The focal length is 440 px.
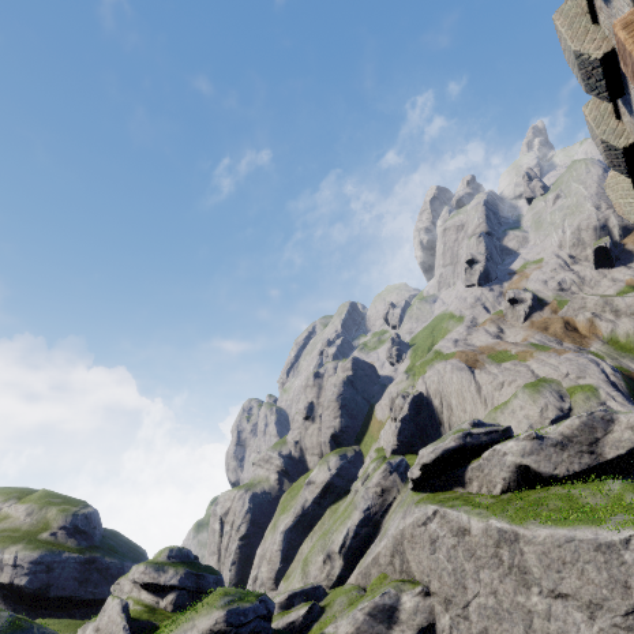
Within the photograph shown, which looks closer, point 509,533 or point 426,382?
point 509,533

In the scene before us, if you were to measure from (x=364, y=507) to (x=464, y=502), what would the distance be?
1651cm

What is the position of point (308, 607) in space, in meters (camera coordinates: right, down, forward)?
(-0.77, 24.99, 35.20)

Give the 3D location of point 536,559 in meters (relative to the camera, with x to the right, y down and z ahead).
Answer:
(13.41, 15.07, 26.69)

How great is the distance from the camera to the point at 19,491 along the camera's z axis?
59838 mm

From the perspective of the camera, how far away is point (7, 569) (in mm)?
43834

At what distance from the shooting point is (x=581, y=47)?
31.4 ft

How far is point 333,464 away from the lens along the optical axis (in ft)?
227

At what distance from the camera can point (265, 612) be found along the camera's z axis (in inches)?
1162

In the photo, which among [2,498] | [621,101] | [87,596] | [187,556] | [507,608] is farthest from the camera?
[2,498]

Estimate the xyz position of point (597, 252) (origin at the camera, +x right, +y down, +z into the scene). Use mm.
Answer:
(48983, -10623, 82564)

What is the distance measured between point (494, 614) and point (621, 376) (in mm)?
36813

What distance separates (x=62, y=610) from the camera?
4623 centimetres

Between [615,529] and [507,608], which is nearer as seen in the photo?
[615,529]

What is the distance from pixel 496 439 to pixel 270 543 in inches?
1566

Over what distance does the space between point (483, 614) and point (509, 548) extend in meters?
5.23

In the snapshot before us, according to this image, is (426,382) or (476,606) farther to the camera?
(426,382)

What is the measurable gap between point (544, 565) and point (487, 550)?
14.0 ft

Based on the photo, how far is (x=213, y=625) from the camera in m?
27.0

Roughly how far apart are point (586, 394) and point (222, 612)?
43.7m

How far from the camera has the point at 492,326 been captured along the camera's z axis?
7930 centimetres

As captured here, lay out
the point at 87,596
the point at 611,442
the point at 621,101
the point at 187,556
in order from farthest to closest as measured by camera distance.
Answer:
1. the point at 87,596
2. the point at 187,556
3. the point at 611,442
4. the point at 621,101

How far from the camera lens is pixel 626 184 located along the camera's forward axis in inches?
565
